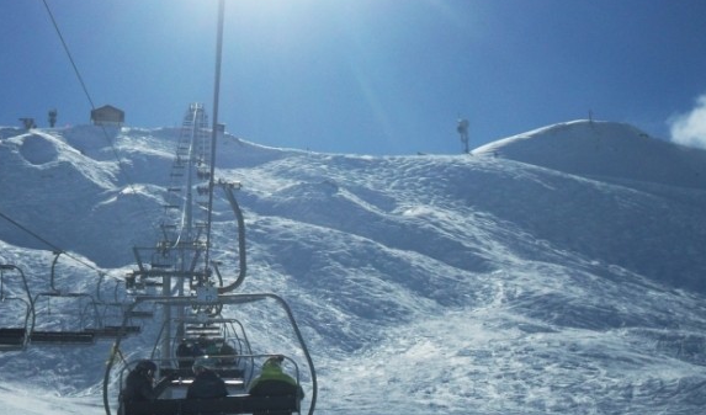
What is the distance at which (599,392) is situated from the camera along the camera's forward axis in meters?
32.8

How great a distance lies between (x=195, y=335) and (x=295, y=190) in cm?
3876

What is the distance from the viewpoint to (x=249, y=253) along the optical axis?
4426 centimetres

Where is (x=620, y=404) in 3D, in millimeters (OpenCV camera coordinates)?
(10385, 7691, 31743)

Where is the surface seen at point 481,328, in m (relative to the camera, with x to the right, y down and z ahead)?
(6.19, 5.88, 38.74)

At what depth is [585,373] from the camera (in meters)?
34.4

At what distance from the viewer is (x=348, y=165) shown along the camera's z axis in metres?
68.8

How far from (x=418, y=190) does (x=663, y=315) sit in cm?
2338

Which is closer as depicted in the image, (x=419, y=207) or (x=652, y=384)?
(x=652, y=384)

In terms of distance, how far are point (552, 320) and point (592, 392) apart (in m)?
8.22

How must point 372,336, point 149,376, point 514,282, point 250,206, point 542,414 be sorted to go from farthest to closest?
point 250,206, point 514,282, point 372,336, point 542,414, point 149,376

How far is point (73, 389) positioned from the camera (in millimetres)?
28989

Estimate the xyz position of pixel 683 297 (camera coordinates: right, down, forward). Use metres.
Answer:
(20.03, 5.43, 49.58)

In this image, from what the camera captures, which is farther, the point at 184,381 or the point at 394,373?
the point at 394,373

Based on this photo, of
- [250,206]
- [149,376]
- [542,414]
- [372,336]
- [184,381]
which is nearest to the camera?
[149,376]

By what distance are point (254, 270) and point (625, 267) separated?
2623 cm

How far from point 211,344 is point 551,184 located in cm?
5547

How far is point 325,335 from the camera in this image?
36.3 meters

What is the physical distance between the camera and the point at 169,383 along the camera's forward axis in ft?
30.0

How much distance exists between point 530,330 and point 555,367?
13.5 feet

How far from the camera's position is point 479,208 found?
198 feet

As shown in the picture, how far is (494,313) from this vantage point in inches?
1614
